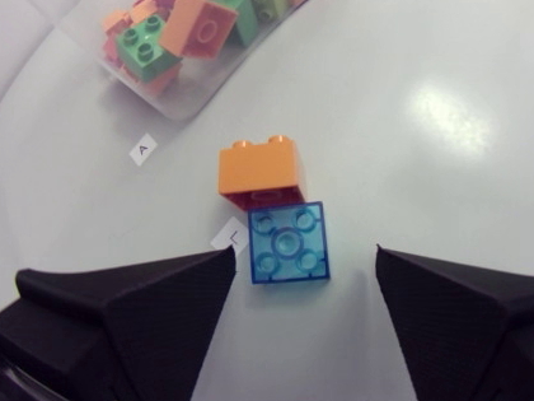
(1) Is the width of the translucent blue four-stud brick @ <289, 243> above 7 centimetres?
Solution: No.
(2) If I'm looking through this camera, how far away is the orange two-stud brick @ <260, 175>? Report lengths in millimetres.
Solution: 109 millimetres.
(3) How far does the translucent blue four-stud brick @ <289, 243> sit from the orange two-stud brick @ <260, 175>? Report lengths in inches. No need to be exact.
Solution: 1 inch.
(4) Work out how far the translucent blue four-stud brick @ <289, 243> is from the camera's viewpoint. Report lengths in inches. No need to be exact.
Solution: 4 inches.
